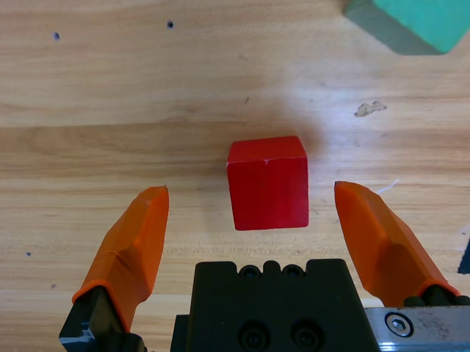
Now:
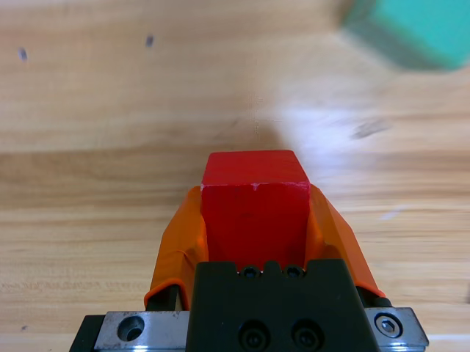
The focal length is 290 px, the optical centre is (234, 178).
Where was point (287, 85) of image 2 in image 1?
[294, 67]
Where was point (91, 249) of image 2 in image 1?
[114, 216]
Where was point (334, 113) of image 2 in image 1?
[336, 93]
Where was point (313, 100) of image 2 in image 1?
[318, 81]
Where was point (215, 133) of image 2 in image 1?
[228, 110]
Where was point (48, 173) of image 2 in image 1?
[77, 145]
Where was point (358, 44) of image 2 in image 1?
[360, 29]
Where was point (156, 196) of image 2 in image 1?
[173, 167]
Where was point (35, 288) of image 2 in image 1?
[63, 250]
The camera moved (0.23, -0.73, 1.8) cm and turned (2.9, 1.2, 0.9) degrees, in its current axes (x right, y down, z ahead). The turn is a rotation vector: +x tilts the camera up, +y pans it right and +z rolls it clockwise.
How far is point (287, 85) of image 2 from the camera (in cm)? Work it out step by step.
In image 1: (294, 67)
Lens distortion: small
With the camera's turn undone = (294, 67) rotated by (-2.9, -1.2, -0.9) degrees = (285, 83)
Shift in x = 285 - 287 = -2 px, too small to triangulate
Depth by eye ≈ 14.7 cm
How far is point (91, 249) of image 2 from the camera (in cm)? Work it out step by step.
In image 1: (114, 216)
Lens distortion: small
With the camera's turn undone = (114, 216) rotated by (-2.9, -1.2, -0.9) degrees = (107, 233)
Shift in x = 107 - 91 = 16 px
Pixels from centre = 107 - 234 = -127 px
Depth = (focal length × move right - pixels from centre × move ahead) / shift = (290 × 0.23 - (-127) × 1.8) / 16 = (66.7 - (-228.6)) / 16 = 295.3 / 16 = 18.5 cm
